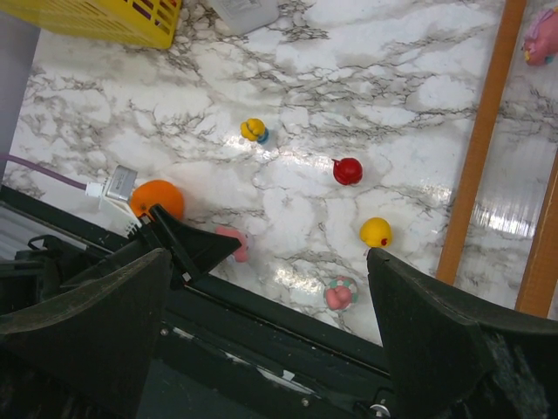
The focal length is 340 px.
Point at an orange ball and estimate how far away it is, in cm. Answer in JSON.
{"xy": [153, 192], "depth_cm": 47.9}
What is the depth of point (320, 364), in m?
0.469
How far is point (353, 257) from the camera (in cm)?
45.9
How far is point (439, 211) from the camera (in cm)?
42.9
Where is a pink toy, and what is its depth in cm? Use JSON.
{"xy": [541, 37], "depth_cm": 34.1}
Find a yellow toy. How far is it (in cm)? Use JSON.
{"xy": [375, 233], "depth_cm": 40.0}
